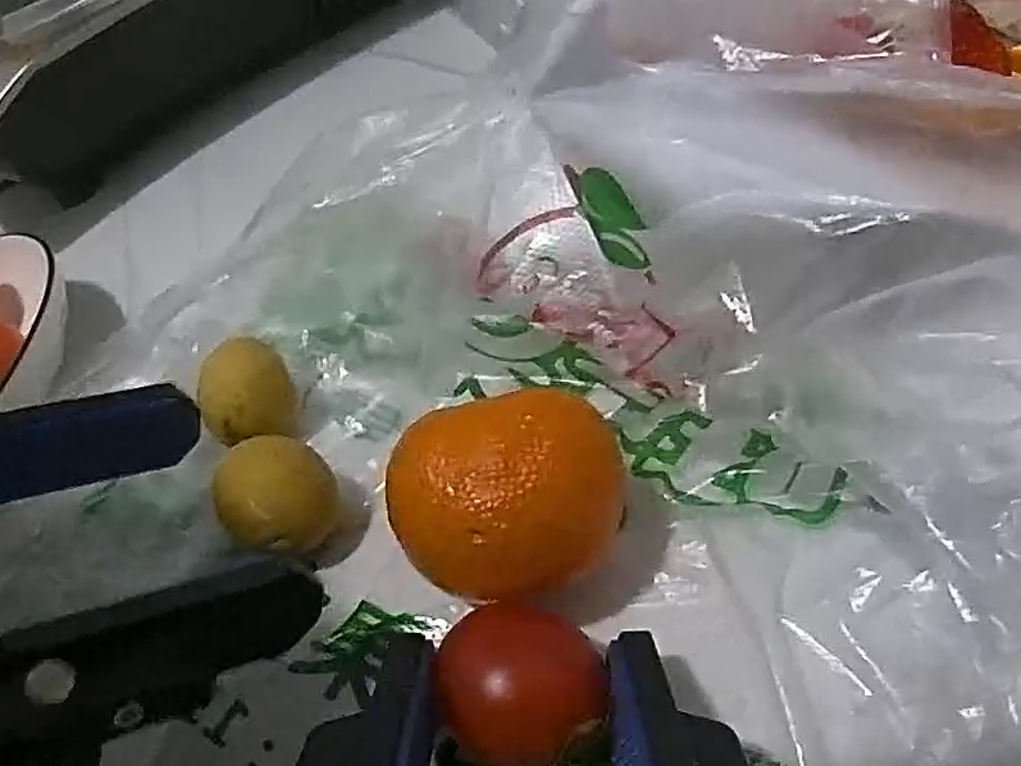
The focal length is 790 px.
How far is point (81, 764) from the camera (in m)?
0.09
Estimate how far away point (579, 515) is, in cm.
12.3
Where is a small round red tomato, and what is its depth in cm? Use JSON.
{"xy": [518, 675], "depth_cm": 11.0}
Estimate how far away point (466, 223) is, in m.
0.17
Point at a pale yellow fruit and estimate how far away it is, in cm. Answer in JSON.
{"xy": [276, 491], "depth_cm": 15.0}
